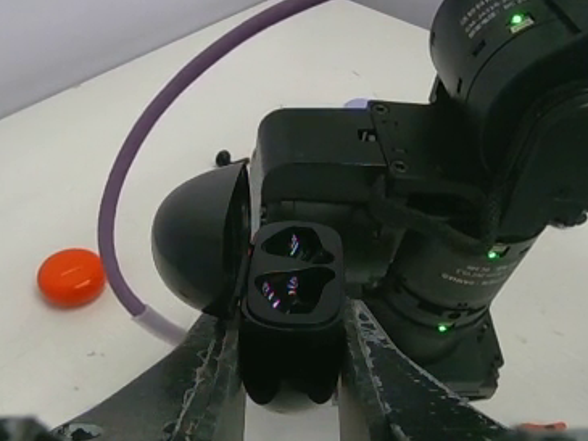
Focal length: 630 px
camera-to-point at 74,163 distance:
58.3 centimeters
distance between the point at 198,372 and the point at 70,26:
65.6 centimeters
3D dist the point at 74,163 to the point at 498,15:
45.9 centimeters
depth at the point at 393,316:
29.3 centimeters
